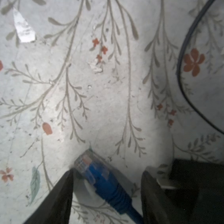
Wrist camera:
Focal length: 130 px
what correction lines the end effector up with the blue plug at (96, 175)? horizontal and vertical
Answer:
left: 0.006 m, up: 0.011 m
